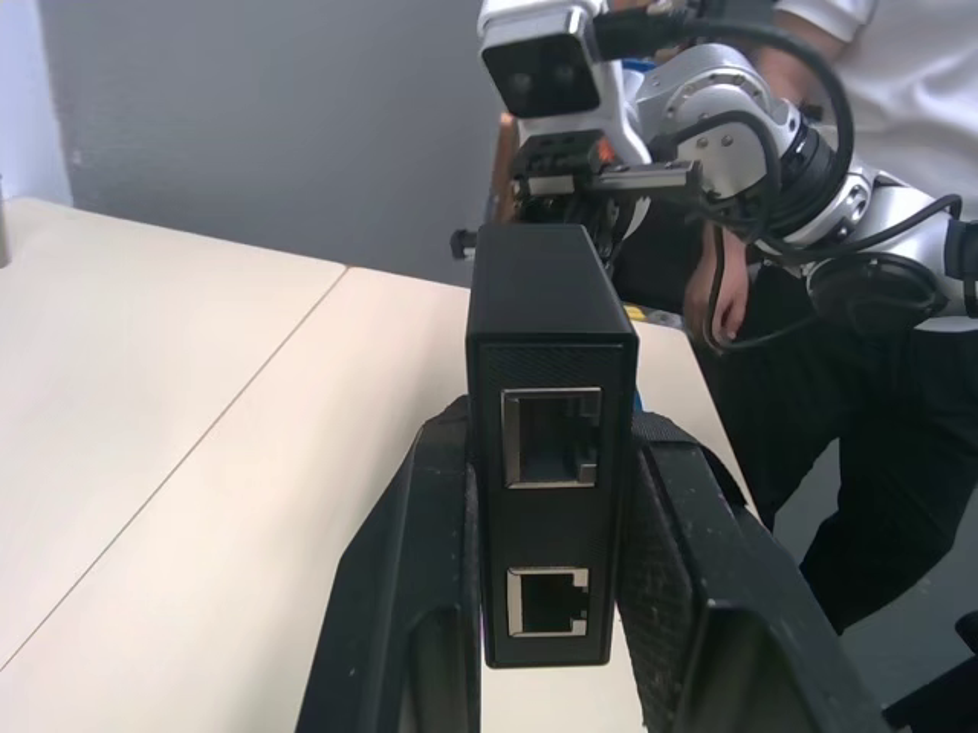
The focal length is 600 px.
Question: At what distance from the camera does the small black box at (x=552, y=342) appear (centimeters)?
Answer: 7.3 centimeters or so.

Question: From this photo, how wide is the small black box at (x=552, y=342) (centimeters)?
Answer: It's about 2.0 centimeters across.

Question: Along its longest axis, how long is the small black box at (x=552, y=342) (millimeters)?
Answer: Maybe 75 millimeters.

